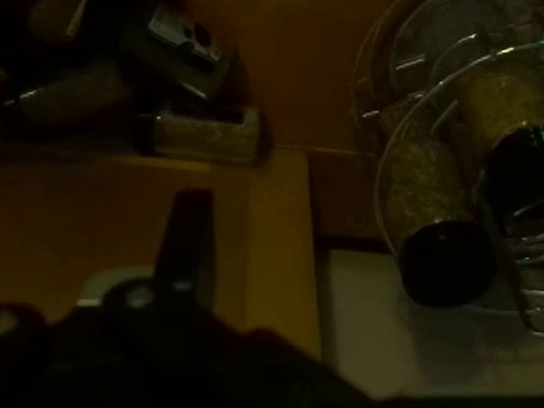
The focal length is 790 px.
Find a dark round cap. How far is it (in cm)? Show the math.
Position in the image: (444, 260)
Opposite edges: (401, 277), (492, 252)
Apparent span = sqrt((492 - 401)**2 + (277 - 252)**2) = 94 px
Real span ~ 4.4 cm
Distance from the camera = focal length * real span / apparent span = 790 * 4.4 / 94 = 37.0 cm
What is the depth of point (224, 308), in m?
0.469
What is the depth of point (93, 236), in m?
0.500
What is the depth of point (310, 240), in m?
0.527
